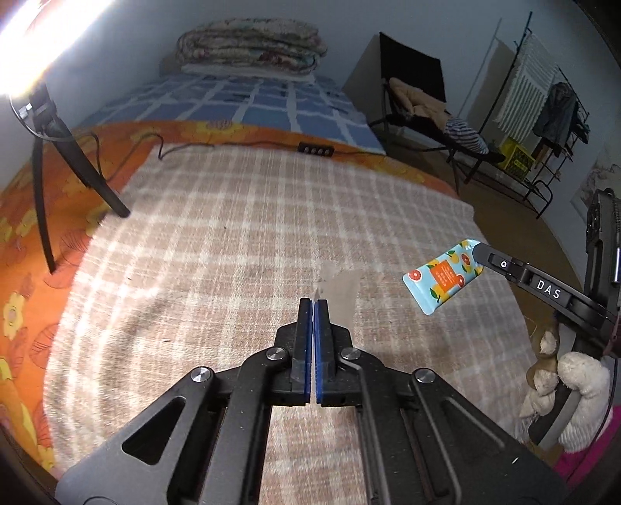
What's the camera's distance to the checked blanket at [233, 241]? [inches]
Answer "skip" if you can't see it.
10
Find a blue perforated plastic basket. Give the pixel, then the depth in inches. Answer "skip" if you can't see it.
skip
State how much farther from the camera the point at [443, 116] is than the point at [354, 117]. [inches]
5
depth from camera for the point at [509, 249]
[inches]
41
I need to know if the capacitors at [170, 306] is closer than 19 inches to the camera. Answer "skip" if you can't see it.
skip
